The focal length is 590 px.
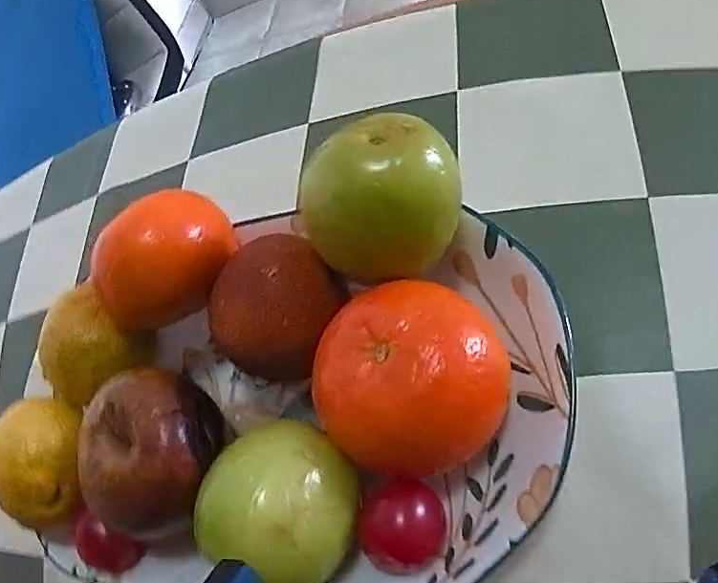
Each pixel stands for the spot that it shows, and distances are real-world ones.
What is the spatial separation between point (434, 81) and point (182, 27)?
98.6cm

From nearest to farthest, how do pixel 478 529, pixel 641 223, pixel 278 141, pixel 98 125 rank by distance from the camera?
1. pixel 478 529
2. pixel 641 223
3. pixel 278 141
4. pixel 98 125

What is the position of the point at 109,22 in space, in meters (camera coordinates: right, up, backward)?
(-0.457, 0.489, -0.907)

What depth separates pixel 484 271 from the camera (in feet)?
0.677

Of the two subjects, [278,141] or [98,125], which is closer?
[278,141]

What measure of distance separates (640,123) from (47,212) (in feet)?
1.240

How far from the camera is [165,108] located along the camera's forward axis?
367 millimetres

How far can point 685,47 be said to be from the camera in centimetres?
23.7

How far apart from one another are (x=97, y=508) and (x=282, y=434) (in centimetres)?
8.2

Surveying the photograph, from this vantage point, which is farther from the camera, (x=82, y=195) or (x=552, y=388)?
(x=82, y=195)

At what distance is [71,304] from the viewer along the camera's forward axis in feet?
0.783

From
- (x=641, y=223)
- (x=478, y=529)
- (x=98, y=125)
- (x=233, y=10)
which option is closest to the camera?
(x=478, y=529)

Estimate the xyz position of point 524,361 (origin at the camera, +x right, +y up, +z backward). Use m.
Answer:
(0.055, -0.023, -0.190)

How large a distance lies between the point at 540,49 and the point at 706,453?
8.02 inches

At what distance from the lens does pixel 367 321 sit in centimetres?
17.5

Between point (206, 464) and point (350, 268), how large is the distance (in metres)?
0.083

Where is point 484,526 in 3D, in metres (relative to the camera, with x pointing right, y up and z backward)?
(0.038, -0.074, -0.172)

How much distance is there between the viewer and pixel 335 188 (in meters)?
0.181

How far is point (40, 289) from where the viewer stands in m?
0.351

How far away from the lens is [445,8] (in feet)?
0.998

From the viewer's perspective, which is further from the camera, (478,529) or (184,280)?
(184,280)

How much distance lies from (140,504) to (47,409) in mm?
76

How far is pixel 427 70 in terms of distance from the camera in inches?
11.29
